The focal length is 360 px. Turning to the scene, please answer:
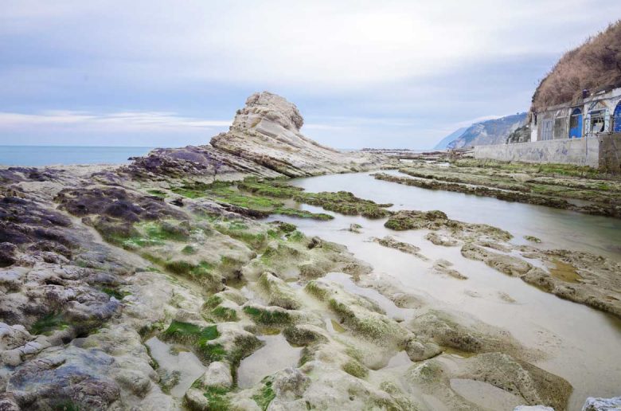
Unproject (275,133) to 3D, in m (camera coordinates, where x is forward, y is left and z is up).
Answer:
(53.47, 5.24, 10.65)

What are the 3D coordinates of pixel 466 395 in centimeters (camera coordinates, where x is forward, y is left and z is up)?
(573, -248, -301)

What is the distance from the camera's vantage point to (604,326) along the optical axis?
8.12 meters

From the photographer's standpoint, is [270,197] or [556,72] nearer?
[270,197]

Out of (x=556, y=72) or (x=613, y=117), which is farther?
(x=556, y=72)

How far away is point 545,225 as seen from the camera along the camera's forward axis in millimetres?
17953

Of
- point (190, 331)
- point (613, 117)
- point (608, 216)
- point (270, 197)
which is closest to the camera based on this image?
point (190, 331)

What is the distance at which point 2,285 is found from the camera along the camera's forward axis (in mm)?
6574

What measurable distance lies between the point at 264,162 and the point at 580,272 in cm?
3713

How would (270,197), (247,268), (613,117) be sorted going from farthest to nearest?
(613,117) > (270,197) > (247,268)

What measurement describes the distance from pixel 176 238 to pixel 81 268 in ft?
11.5

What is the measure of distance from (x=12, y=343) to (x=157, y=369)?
79.6 inches

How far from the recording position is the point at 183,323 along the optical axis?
692cm

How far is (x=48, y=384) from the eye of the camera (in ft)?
14.5

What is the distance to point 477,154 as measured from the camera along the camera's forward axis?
62688mm

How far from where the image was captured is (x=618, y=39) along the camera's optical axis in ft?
167

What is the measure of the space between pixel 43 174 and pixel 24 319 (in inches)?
638

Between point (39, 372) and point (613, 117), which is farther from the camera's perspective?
point (613, 117)

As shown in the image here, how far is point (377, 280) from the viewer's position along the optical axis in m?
10.4

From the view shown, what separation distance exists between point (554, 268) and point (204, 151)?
1444 inches

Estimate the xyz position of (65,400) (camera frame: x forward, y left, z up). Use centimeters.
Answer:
(432, 293, -233)

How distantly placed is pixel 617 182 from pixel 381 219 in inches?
761

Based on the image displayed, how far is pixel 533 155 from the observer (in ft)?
132
